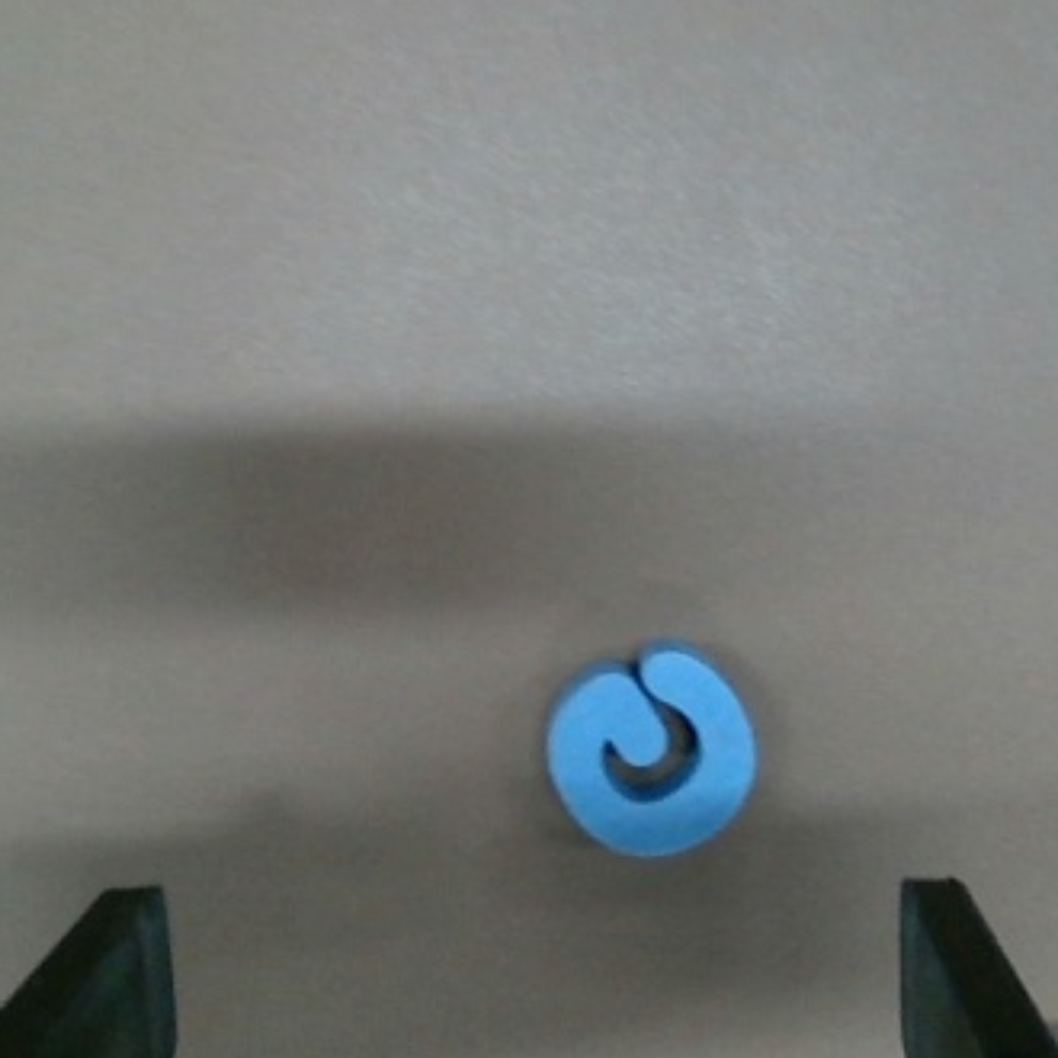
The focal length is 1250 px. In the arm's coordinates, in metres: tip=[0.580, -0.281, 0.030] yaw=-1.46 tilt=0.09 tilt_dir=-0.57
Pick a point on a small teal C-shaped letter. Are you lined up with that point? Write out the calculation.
Small teal C-shaped letter: pixel (652, 735)
Going straight down, the gripper lands at: (538, 816)
Offset right in the picture ≈ 0.018 m
Offset up in the picture ≈ 0.014 m
Picture right, in the arm's axes = (cos(yaw), sin(yaw)) = (cos(-1.46), sin(-1.46)) = (0.111, -0.994)
Picture up, in the arm's axes = (-sin(yaw), cos(yaw)) = (0.994, 0.111)
Move = offset right × picture right + offset up × picture up = 0.018 × (0.111, -0.994) + 0.014 × (0.994, 0.111) = (0.016, -0.016) m
New position = tip + move = (0.580, -0.281) + (0.016, -0.016) = (0.596, -0.297) m
Distance to move = √(0.016² + (-0.016)²) = 0.023 m
Lined up (within 0.02 m)? 0.023 ≥ 0.02, so no
